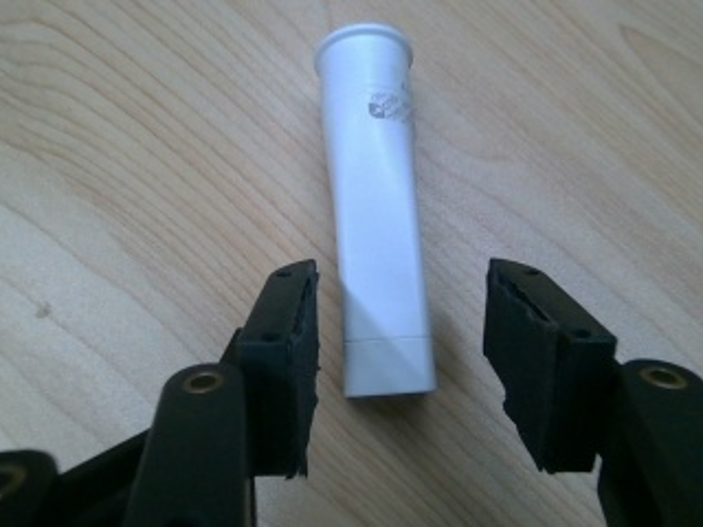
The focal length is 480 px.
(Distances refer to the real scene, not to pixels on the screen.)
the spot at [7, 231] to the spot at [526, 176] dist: 14 cm
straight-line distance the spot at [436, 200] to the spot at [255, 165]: 5 cm
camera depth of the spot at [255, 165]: 14 cm
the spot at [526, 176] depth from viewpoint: 13 cm
